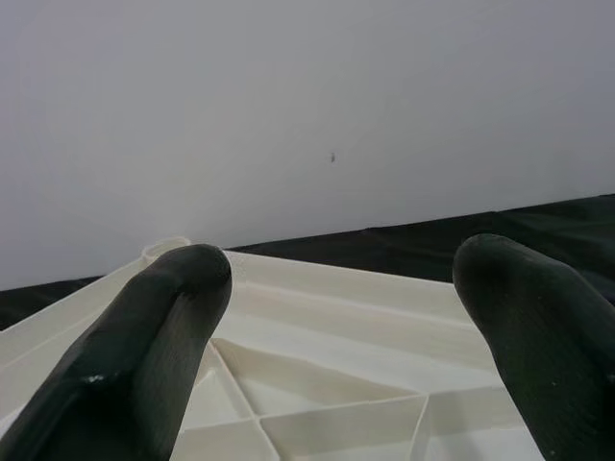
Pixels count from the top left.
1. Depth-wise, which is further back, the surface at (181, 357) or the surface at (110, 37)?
surface at (110, 37)
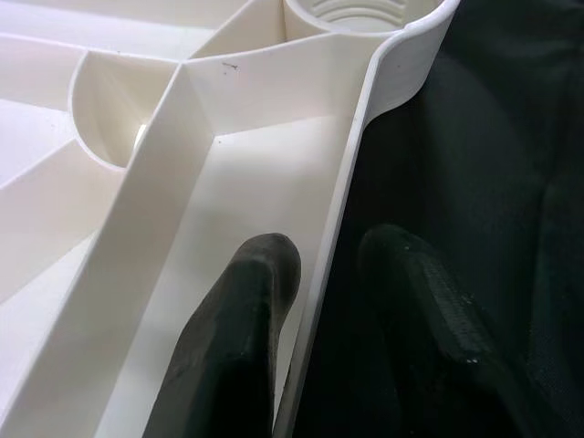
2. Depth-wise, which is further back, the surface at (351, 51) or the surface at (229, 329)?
surface at (351, 51)
